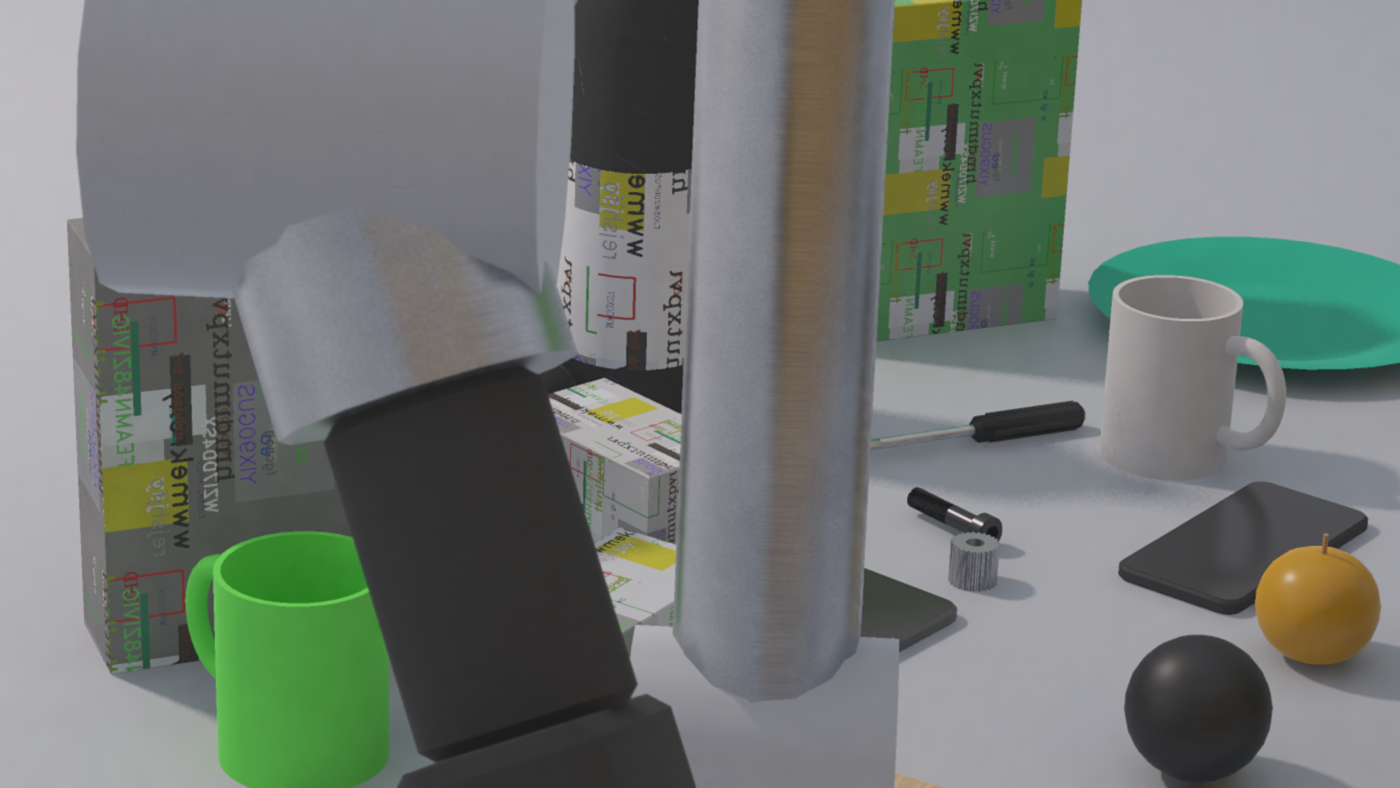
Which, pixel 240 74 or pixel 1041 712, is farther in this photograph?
pixel 1041 712

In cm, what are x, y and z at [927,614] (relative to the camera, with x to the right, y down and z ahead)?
(11.3, 10.9, 162.5)

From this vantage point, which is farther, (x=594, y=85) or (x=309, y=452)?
(x=594, y=85)

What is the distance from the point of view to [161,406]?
151.5 cm

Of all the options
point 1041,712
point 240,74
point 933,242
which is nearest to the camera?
point 240,74

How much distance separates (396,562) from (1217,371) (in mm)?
1136

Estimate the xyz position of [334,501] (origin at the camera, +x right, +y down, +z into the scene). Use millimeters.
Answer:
(-175, 51, 1567)

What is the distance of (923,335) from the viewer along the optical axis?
2.001 m

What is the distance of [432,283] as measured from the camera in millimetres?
703

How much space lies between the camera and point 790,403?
116.8cm

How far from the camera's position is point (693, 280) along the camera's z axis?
46.62 inches

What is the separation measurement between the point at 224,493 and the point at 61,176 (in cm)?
73.8

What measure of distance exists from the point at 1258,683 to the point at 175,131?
87.2cm

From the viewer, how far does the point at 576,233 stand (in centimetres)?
181.2

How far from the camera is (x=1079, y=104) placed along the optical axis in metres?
2.453

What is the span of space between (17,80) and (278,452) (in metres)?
0.963

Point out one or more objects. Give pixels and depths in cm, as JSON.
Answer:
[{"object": "ball", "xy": [1198, 708], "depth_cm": 145.5}, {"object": "gear", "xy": [973, 562], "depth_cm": 166.5}]

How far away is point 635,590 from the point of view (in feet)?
4.871
